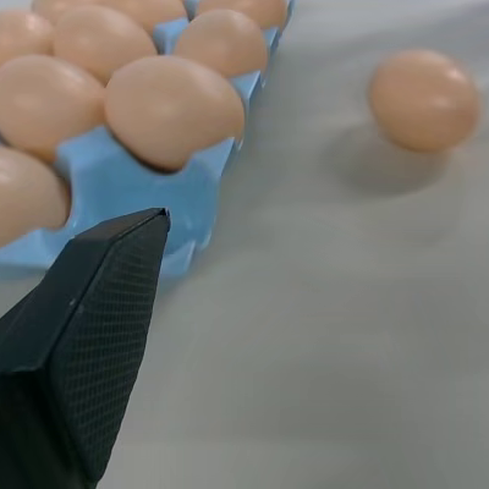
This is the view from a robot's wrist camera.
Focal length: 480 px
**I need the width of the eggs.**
0.040 m

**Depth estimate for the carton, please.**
0.147 m

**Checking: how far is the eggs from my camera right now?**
0.167 m

